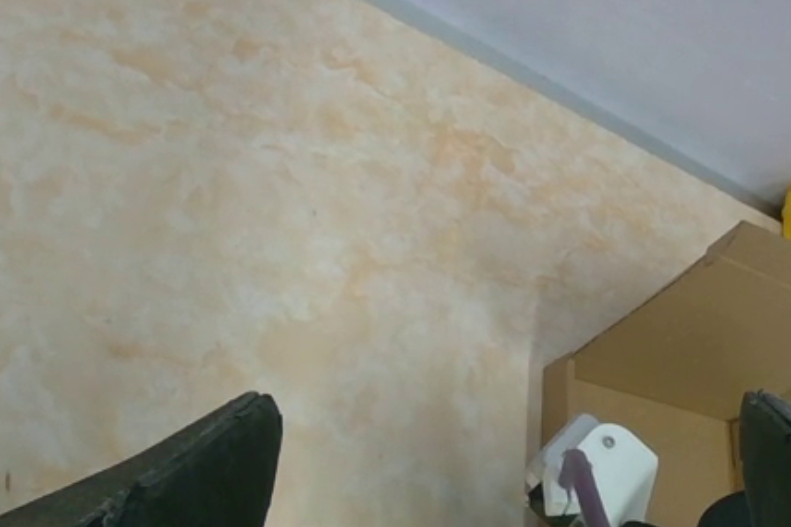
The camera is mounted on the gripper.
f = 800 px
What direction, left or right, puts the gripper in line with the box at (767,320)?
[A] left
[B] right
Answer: B
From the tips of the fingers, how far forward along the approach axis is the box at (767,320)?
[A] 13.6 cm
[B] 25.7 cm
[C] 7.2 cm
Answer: B
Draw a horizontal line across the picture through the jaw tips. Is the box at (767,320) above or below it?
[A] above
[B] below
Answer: A
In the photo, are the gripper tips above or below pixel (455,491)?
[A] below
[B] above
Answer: B
